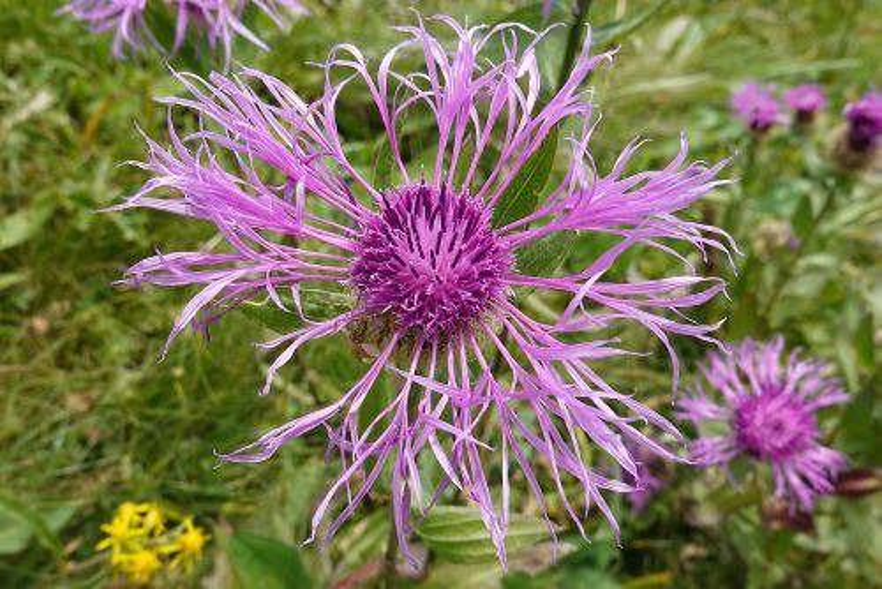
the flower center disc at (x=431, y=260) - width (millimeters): 16
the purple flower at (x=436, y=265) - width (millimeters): 61
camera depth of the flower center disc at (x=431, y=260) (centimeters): 14.2
